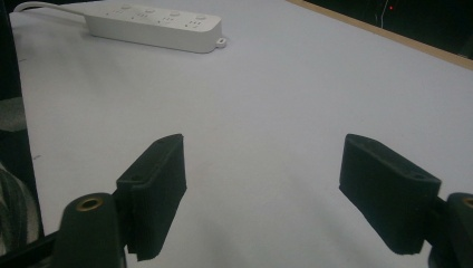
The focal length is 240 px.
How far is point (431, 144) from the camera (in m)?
0.222
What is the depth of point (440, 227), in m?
0.064
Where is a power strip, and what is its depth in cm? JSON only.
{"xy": [173, 29], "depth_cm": 32.5}
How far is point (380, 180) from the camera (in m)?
0.078
